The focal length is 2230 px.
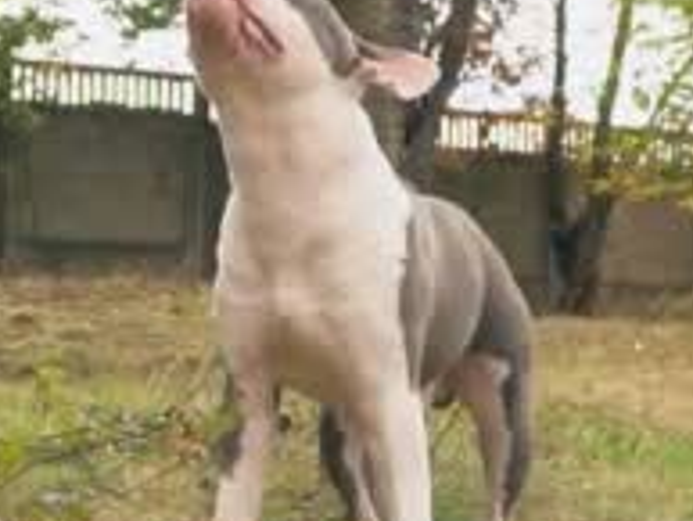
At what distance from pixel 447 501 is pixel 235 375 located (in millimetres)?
1243

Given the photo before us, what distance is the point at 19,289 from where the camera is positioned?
39.2 ft

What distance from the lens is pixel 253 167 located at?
11.5 feet

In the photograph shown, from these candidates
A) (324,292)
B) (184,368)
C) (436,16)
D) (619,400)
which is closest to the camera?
(324,292)

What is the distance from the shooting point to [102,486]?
13.5ft

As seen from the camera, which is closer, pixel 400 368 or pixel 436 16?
pixel 400 368

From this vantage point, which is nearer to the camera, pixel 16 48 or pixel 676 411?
pixel 676 411

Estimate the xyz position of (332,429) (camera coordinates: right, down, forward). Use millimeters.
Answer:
(-27, 321, 4267)

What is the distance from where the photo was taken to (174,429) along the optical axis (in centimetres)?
429

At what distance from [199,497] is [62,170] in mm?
14143

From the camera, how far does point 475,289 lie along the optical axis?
3997 mm

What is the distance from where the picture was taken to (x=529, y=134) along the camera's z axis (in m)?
20.1

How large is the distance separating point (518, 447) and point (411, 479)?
57cm

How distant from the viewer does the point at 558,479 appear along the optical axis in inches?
214

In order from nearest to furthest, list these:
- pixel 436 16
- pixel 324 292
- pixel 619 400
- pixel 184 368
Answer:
1. pixel 324 292
2. pixel 184 368
3. pixel 619 400
4. pixel 436 16

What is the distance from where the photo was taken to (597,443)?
6515 millimetres

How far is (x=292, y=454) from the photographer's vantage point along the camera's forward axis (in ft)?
18.6

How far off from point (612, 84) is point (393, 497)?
52.0ft

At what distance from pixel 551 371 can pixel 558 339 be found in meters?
2.22

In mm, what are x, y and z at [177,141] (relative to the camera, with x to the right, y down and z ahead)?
(-1423, -1000, 18863)

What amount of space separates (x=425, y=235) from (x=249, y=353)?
369 millimetres

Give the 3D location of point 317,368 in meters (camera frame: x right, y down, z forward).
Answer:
(-0.05, 0.17, 3.60)
